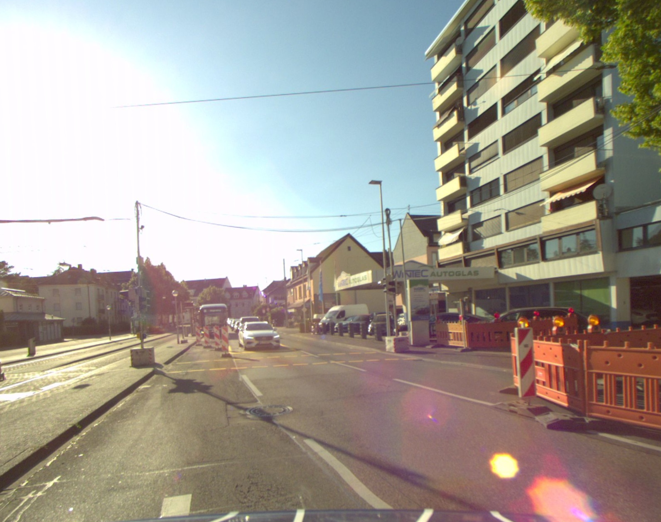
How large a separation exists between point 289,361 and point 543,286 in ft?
61.1

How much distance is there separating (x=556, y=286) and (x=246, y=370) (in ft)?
67.4

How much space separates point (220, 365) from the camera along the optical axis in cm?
1322

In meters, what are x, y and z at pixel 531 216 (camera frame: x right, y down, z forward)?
(12.70, -2.56, 26.04)

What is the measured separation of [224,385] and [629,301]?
834 inches

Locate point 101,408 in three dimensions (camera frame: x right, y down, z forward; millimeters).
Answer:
(-4383, 2789, 6530)

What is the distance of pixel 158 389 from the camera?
346 inches

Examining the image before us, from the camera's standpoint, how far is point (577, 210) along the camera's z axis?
22.2m

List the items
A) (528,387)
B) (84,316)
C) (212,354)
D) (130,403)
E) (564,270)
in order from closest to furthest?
(528,387) < (130,403) < (212,354) < (564,270) < (84,316)

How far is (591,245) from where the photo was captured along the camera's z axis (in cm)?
2536

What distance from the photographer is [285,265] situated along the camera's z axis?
5545cm

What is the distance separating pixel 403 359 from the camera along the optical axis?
1429cm

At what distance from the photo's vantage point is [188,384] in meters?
9.49

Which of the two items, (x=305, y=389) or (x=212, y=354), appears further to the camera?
(x=212, y=354)

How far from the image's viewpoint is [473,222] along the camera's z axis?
31558 mm

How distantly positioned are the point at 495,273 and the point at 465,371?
18029mm

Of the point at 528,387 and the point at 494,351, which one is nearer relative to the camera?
the point at 528,387

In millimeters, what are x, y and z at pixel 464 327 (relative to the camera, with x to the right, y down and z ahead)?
(5021, 2622, 14613)

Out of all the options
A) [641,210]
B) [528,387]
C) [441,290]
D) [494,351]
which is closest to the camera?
[528,387]

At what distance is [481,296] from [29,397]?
29.0 meters

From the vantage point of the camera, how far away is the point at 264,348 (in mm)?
20250

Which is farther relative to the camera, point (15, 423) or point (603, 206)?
point (603, 206)

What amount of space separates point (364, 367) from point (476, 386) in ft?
14.3
